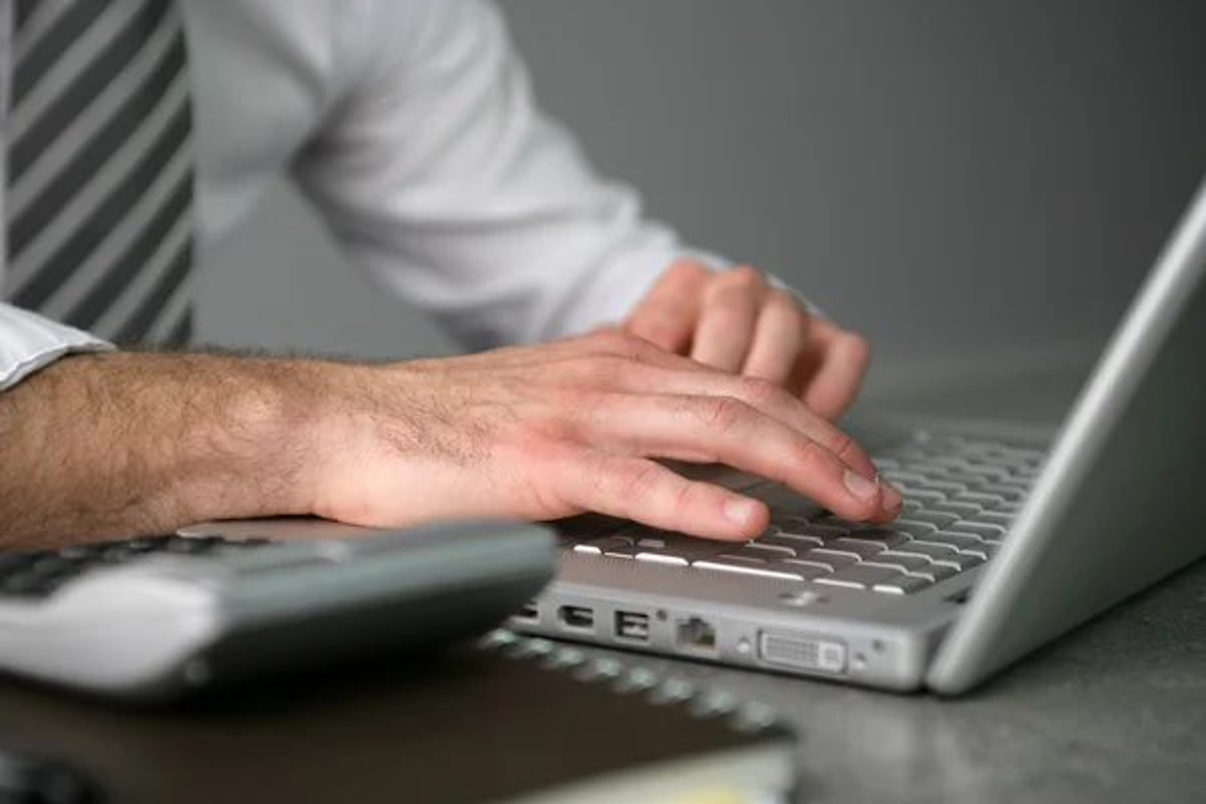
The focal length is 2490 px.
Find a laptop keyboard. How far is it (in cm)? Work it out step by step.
Location: (861, 551)
Edges: (575, 551), (1026, 495)
Size in the image = √((1026 − 575)² + (551 − 495)²) = 454 px
Real size ≈ 14.7 cm
Distance from the camera = focal length × real size ÷ size in the image = 2490 × 14.7 ÷ 454 = 80.6 cm
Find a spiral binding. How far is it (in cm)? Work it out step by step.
Location: (634, 680)
Edges: (485, 636), (776, 722)
Size in the image = √((776 − 485)² + (722 − 636)²) = 303 px
Real size ≈ 7.6 cm
Distance from the camera = focal length × real size ÷ size in the image = 2490 × 7.6 ÷ 303 = 62.5 cm
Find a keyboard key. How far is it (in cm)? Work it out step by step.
Location: (748, 569)
Edges: (692, 563), (802, 575)
Size in the image = √((802 − 692)² + (575 − 563)²) = 111 px
Real size ≈ 3.3 cm
Distance from the camera = focal length × real size ÷ size in the image = 2490 × 3.3 ÷ 111 = 74.0 cm
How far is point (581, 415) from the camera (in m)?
0.876
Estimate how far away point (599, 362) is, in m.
0.916
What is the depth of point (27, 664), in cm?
62.0
